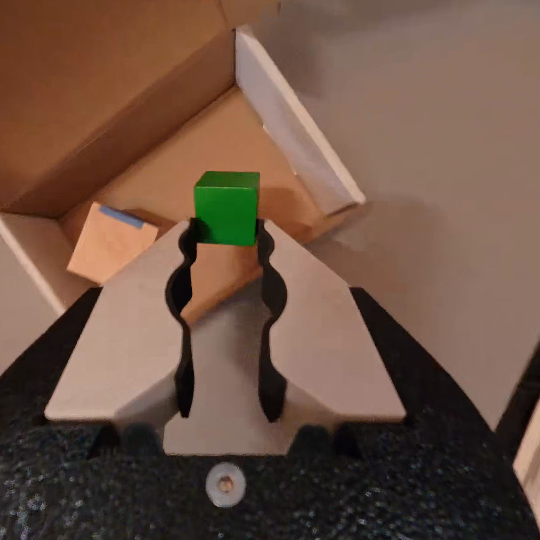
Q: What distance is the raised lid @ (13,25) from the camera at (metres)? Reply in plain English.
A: The raised lid @ (13,25) appears at a camera distance of 0.105 metres.
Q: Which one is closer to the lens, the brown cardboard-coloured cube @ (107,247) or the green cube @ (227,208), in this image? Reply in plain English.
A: In this photo, of the brown cardboard-coloured cube @ (107,247) and the green cube @ (227,208), the one closer to the camera is the green cube.
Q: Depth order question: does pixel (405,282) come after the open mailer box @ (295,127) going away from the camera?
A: Yes
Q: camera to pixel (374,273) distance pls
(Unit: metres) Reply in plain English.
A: In camera coordinates, pixel (374,273) has a depth of 0.218 metres.
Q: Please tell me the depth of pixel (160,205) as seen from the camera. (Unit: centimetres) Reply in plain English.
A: The depth of pixel (160,205) is 20.6 centimetres.
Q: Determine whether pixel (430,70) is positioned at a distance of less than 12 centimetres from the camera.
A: No
